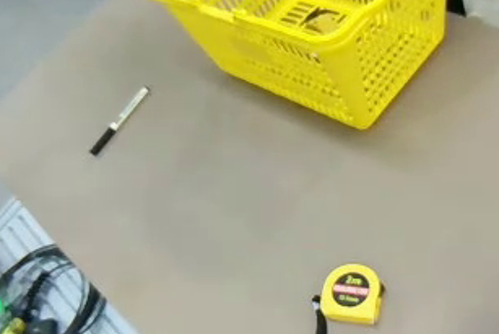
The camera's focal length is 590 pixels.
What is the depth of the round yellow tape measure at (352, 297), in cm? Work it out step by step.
Real span ~ 7.6 cm
Edge pixels: (317, 317), (381, 281)
Apparent span = sqrt((381 - 317)**2 + (317 - 281)**2) = 73 px
Distance from the camera = focal length * real span / apparent span = 590 * 7.6 / 73 = 61.4 cm
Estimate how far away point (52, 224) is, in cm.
80.9
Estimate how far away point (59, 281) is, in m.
0.94
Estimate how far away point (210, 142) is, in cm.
79.8
